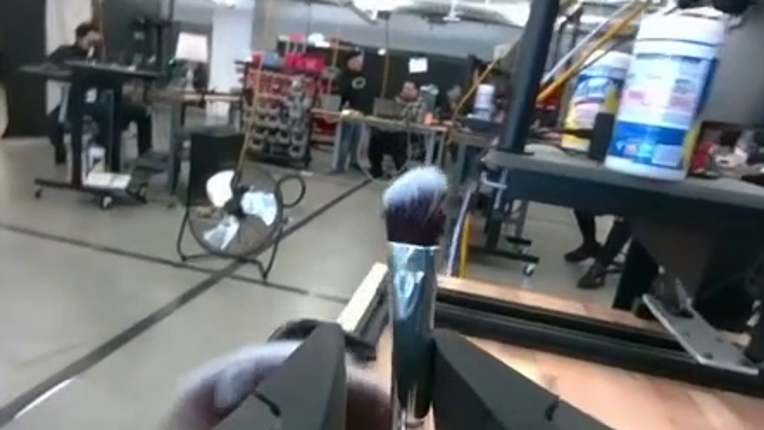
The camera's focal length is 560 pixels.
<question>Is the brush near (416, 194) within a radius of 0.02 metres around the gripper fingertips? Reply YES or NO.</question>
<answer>NO</answer>
